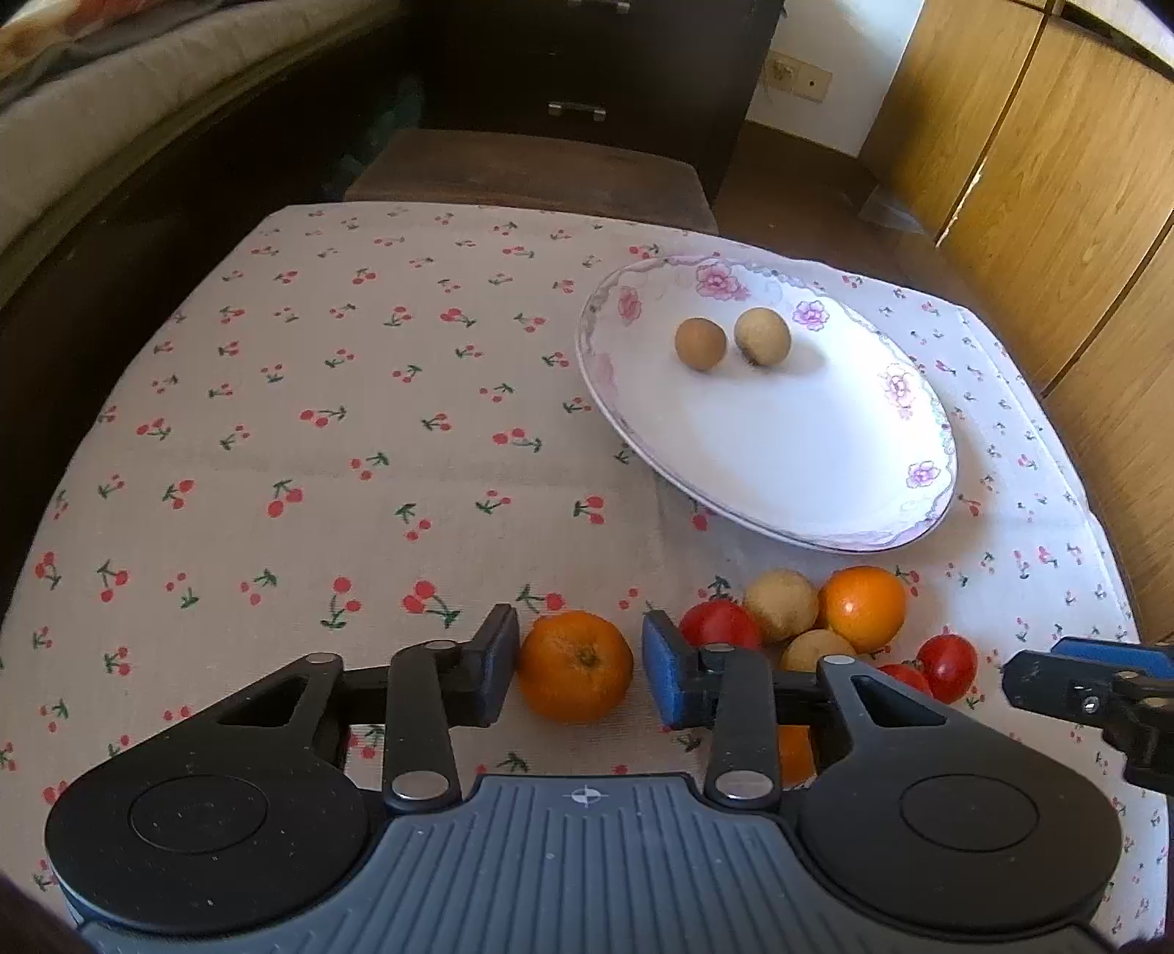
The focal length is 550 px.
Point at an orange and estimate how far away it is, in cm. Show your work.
Position in the image: (574, 666)
Edges: (575, 610), (575, 725)
Span in pixels = 725 - 610 = 115 px
Actual span ≈ 3.1 cm
Distance = focal length × actual span / span in pixels = 550 × 3.1 / 115 = 14.8 cm
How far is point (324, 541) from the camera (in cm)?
17.7
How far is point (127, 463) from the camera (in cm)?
17.0
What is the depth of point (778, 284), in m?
0.283
